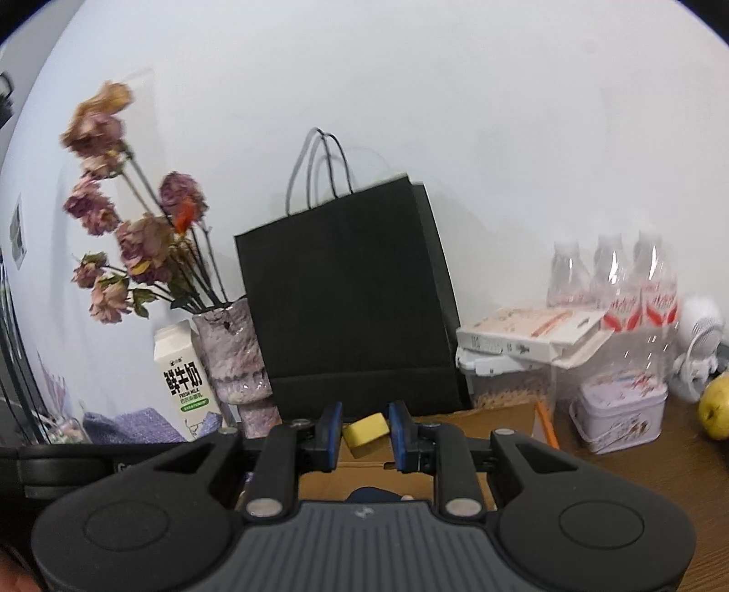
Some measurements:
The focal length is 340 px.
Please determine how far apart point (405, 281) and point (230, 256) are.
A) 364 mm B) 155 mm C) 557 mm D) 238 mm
A
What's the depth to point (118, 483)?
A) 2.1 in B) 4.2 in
A
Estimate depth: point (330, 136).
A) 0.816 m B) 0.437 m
B
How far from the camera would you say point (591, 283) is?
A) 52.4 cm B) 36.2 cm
B
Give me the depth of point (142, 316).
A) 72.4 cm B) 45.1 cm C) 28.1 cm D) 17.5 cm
B
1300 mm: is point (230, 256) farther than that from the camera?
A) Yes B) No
B
